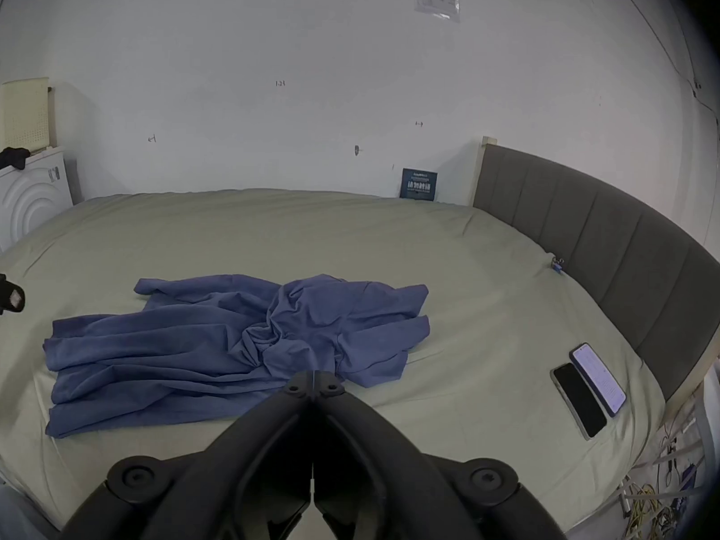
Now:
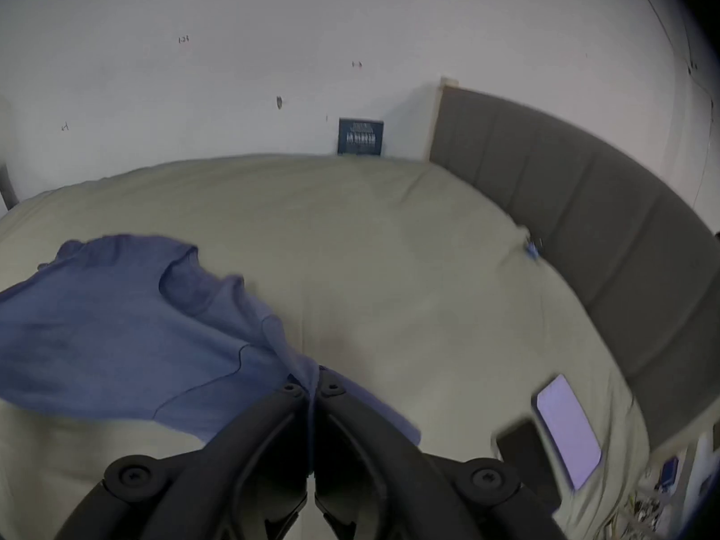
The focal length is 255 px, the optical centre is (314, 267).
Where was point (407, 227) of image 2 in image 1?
[476, 251]
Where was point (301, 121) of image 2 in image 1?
[371, 167]
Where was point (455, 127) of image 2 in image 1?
[494, 178]
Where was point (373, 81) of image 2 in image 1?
[431, 138]
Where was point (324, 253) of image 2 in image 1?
[431, 264]
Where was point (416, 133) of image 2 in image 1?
[461, 183]
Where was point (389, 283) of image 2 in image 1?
[478, 283]
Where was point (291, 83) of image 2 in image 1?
[366, 134]
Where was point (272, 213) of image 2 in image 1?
[380, 236]
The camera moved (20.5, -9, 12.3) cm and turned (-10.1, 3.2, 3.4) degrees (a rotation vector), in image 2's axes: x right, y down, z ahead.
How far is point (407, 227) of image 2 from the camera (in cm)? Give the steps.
In image 1: (476, 251)
Lens distortion: too large to triangulate
Estimated depth ≈ 45.2 cm
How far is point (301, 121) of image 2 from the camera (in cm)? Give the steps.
In image 1: (371, 167)
Lens distortion: too large to triangulate
Estimated depth ≈ 82.6 cm
